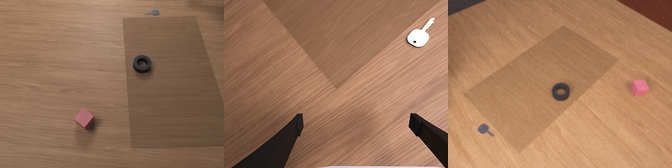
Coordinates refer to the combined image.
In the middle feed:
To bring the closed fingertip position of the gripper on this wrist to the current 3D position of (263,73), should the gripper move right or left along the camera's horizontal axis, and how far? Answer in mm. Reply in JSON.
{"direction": "left", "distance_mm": 152}

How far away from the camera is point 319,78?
0.228 meters

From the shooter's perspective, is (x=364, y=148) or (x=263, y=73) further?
(x=263, y=73)

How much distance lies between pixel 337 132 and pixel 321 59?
11.8 cm

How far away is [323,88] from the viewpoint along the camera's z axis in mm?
223

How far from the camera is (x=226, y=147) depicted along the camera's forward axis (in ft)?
0.780

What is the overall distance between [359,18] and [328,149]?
21.2 cm

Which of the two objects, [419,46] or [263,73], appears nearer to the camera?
[419,46]

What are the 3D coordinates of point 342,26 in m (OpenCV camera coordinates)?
(0.012, -0.098, 0.240)

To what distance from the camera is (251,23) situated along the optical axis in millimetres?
292

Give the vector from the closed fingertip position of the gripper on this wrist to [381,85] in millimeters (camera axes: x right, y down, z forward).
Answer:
(46, -35, 61)

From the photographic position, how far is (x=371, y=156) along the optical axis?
7.29 inches

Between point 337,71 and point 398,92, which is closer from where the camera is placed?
point 398,92

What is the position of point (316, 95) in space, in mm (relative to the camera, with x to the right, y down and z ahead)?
(-30, 17, 223)

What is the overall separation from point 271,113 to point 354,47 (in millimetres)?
174

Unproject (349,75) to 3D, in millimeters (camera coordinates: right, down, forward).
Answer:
(20, -13, 217)

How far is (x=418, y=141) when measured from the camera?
0.177 m

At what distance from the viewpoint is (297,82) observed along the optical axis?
23.6 cm

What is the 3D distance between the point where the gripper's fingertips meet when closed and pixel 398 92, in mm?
89

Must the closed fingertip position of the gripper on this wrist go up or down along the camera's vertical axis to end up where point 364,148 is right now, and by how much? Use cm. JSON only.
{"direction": "down", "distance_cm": 5.1}

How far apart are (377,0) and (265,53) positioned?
22.2cm

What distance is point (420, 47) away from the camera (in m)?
0.203

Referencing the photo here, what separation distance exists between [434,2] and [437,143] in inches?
8.45

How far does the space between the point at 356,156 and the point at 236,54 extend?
11.50 inches

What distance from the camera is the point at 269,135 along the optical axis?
8.85 inches
